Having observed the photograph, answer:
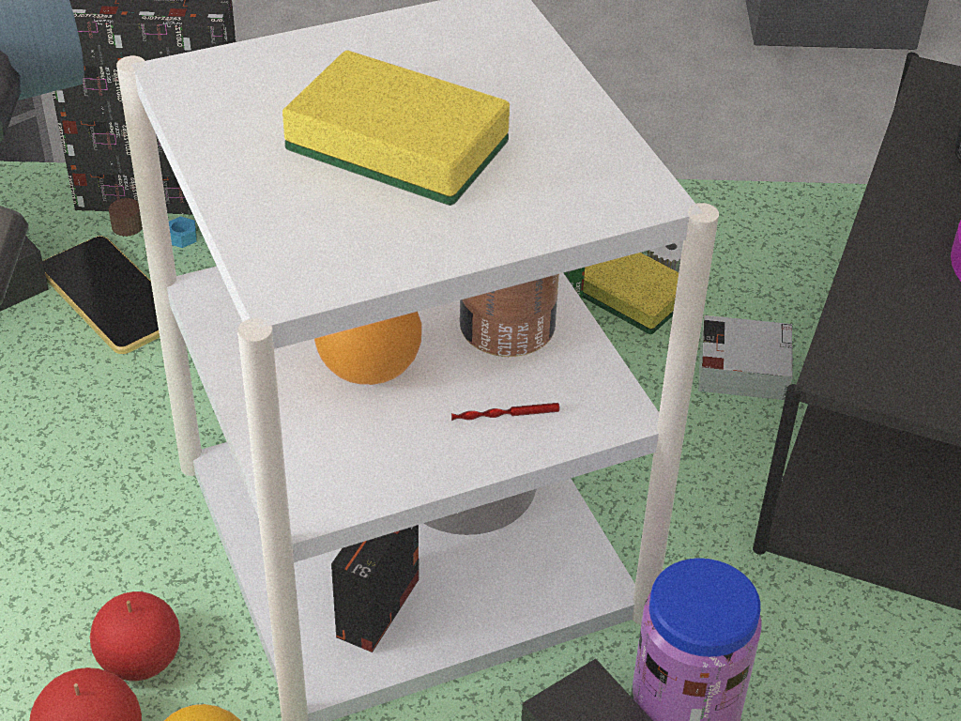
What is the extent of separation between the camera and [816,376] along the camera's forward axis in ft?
3.719

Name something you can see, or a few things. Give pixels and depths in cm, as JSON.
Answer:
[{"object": "cap", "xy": [125, 217], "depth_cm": 148.0}, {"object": "jar", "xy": [697, 643], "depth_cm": 99.8}]

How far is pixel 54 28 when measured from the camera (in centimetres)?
100.8

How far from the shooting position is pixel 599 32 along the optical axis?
2930mm

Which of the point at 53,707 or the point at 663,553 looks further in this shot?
the point at 663,553

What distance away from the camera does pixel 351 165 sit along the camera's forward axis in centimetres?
95.0

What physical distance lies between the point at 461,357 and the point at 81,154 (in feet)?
1.770

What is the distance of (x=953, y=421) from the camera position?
3.625ft

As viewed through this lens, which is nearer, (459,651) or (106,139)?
(459,651)

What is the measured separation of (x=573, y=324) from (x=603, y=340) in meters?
0.025

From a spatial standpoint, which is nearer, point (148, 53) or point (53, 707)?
point (53, 707)

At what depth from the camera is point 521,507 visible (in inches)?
48.57

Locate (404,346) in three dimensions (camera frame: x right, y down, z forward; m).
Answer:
(-0.049, -0.009, 1.050)

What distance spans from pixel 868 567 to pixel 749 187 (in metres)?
0.473

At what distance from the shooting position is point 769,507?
1.203 meters

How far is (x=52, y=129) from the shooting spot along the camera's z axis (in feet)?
8.817

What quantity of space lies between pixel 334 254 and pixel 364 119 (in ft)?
0.302

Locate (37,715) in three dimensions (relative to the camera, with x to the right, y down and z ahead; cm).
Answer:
(-28.8, 23.1, 106.0)
